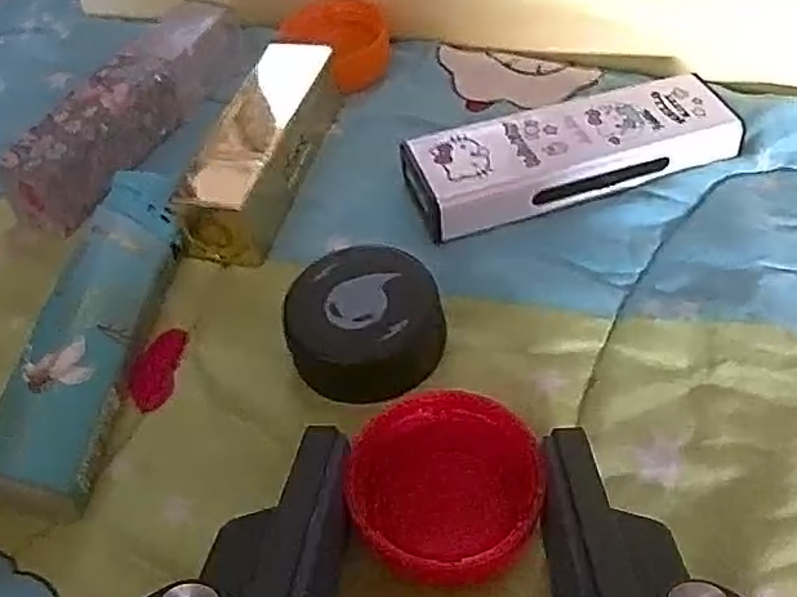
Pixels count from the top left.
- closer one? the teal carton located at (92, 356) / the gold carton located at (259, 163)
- The teal carton, it seems.
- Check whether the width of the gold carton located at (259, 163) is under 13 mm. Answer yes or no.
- no
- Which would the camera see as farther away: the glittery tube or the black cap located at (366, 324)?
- The glittery tube, it's more distant.
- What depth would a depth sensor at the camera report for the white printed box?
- 172 mm.
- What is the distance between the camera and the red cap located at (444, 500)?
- It's about 119 mm away.
